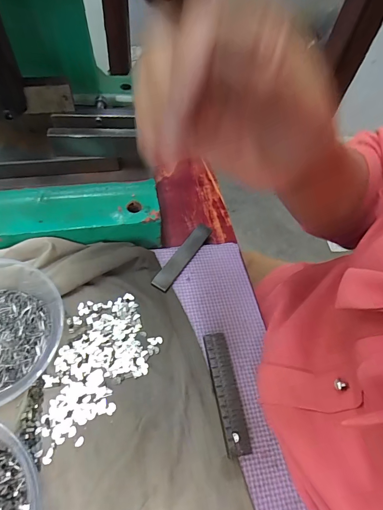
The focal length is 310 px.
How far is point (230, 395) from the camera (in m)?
0.264
